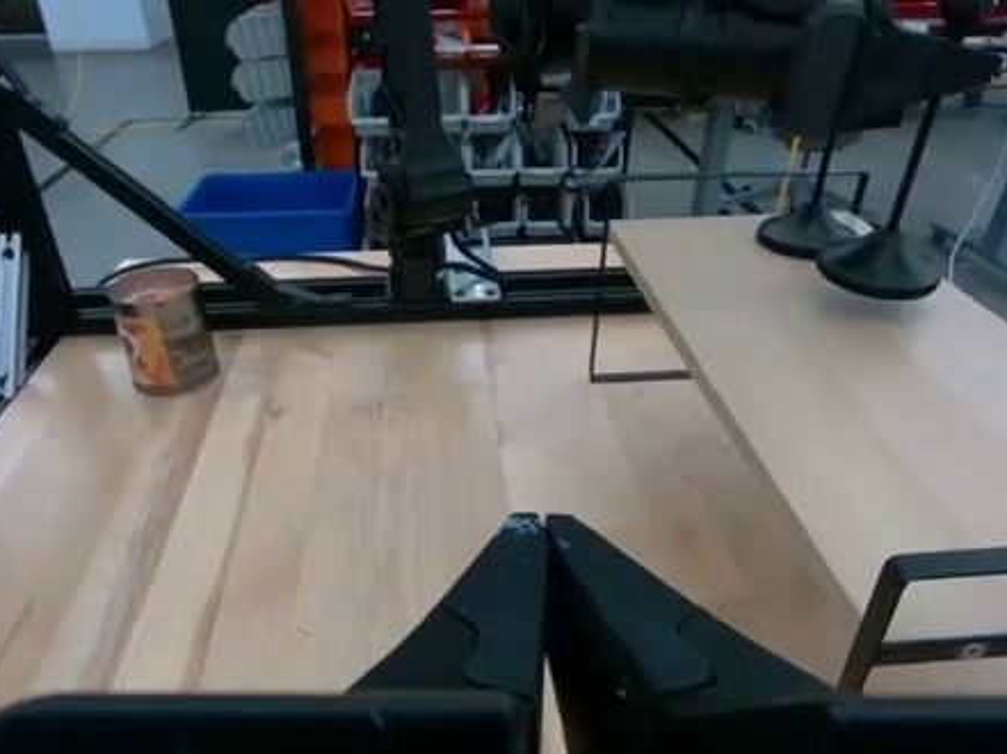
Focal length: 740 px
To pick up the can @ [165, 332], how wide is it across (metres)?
0.068 m

